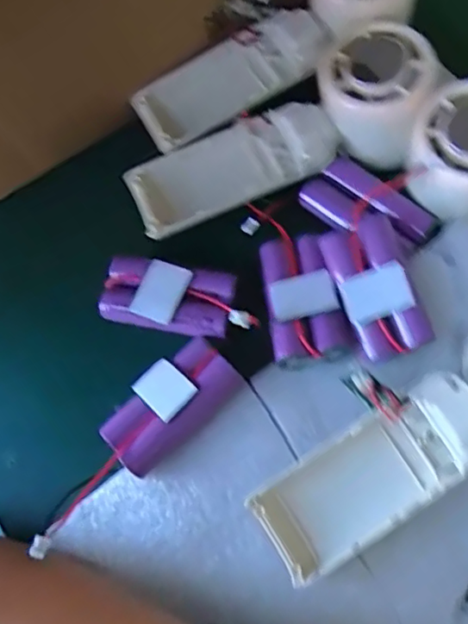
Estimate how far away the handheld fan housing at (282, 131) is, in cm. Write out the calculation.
Edges: (141, 218), (429, 45)
Physical size ≈ 17.4 cm
Size in pixels = √((429 - 141)² + (218 - 45)²) = 336 px
Focal length ≈ 570 px
Depth = focal length · physical size / size in pixels = 570 · 17.4 / 336 = 29.5 cm
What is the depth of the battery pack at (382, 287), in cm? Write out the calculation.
Edges: (364, 215), (418, 348)
Physical size ≈ 6.9 cm
Size in pixels = √((418 - 364)² + (348 - 215)²) = 144 px
Depth = focal length · physical size / size in pixels = 570 · 6.9 / 144 = 27.3 cm
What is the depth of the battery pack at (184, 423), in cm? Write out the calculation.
Edges: (121, 465), (229, 363)
Physical size ≈ 7.0 cm
Size in pixels = √((229 - 121)² + (465 - 363)²) = 149 px
Depth = focal length · physical size / size in pixels = 570 · 7.0 / 149 = 26.8 cm
